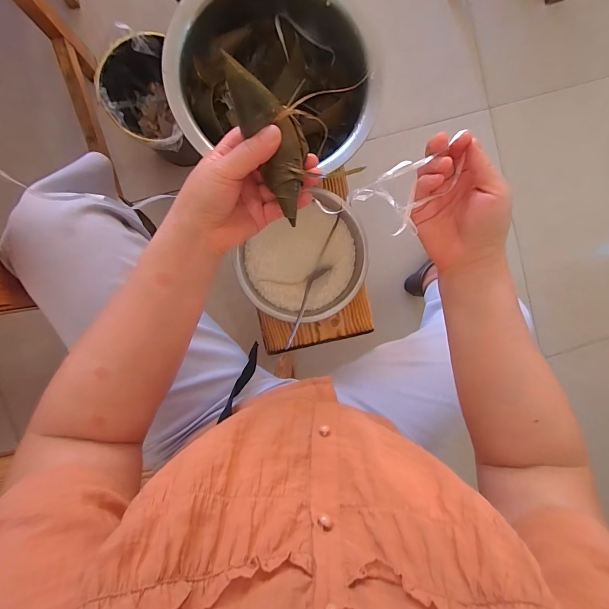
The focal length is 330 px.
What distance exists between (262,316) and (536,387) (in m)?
0.397

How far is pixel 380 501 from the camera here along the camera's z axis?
0.254 m

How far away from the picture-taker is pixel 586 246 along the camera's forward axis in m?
1.585

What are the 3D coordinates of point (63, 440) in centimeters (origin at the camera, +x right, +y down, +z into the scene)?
(-18.0, 10.2, 25.0)

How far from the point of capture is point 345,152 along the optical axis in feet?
1.377

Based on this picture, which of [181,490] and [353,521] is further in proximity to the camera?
[353,521]

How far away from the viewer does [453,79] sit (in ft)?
3.272

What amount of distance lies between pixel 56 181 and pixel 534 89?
4.893ft

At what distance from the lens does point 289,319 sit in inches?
19.36

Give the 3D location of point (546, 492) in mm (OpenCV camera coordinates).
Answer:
(197, 153, 272)

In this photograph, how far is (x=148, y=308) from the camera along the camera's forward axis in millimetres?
267

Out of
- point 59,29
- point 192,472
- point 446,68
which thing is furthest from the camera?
point 446,68

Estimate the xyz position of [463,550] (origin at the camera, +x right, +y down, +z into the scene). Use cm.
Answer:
(10.3, 15.9, 21.6)

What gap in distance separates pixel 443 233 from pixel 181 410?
0.362 metres

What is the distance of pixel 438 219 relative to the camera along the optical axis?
312mm

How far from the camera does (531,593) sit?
181 mm

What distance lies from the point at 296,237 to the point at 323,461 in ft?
1.084

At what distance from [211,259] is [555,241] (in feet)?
6.406

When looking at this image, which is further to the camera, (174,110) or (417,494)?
(174,110)

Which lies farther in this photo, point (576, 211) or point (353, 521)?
point (576, 211)

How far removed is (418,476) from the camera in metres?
0.276

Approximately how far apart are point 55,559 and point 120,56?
0.852 metres

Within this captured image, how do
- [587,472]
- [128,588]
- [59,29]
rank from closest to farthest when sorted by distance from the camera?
[128,588], [587,472], [59,29]
